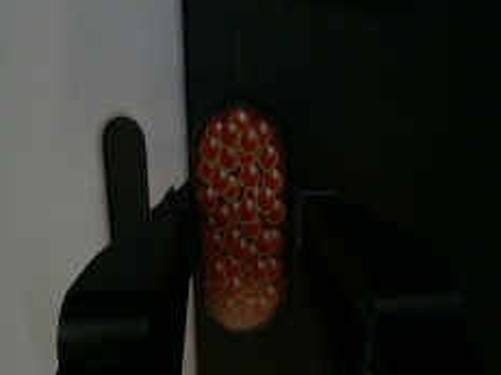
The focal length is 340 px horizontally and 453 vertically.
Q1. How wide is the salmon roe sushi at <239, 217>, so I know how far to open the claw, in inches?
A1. approx. 1.3in

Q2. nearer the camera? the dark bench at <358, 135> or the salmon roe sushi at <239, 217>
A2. the salmon roe sushi

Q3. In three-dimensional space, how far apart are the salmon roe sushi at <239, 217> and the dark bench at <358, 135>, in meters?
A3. approx. 0.082m

